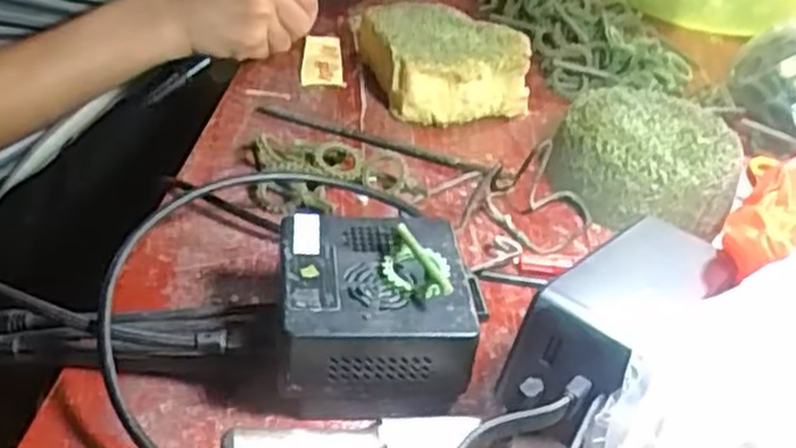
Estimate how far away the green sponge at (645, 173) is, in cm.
47.8
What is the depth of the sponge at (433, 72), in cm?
55.0
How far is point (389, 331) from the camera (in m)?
0.315
